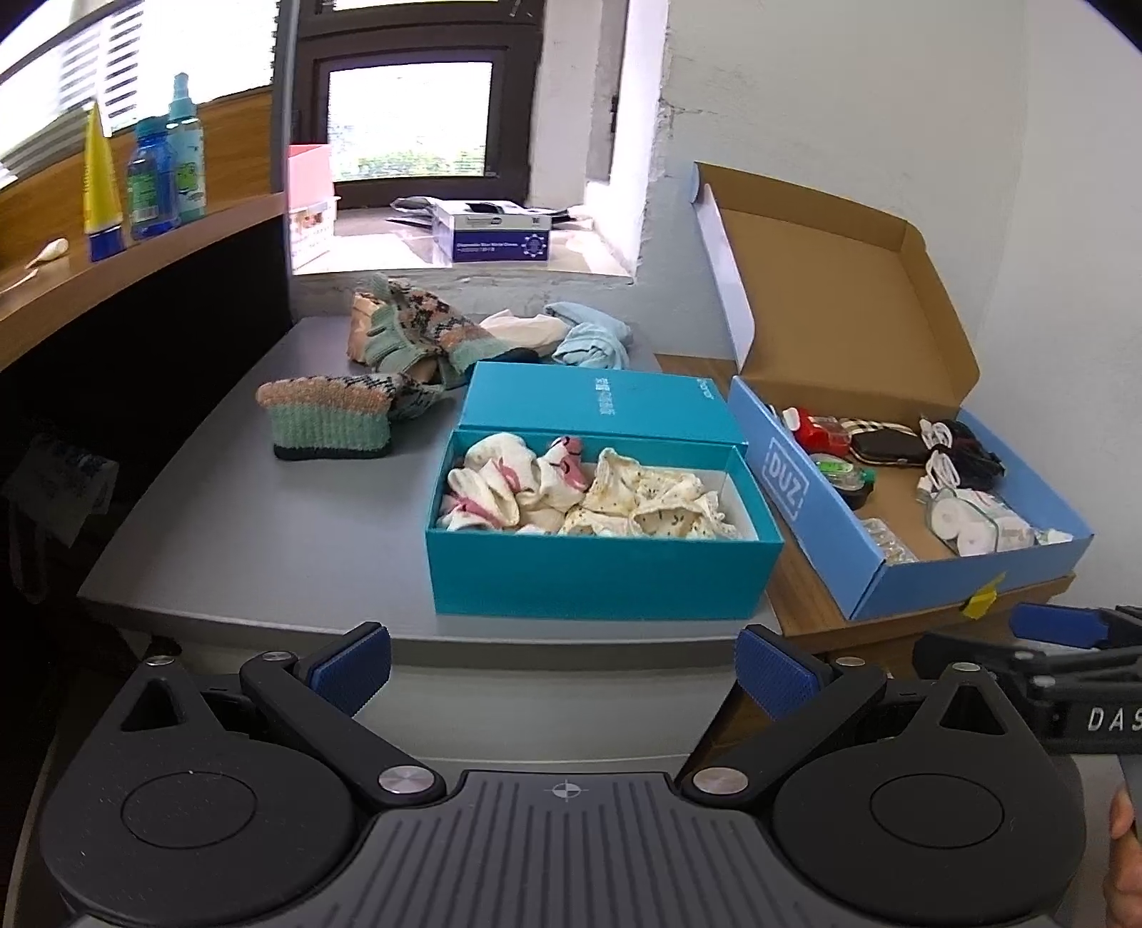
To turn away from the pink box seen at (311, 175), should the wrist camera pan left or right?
right

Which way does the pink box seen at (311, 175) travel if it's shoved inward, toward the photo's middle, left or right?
right

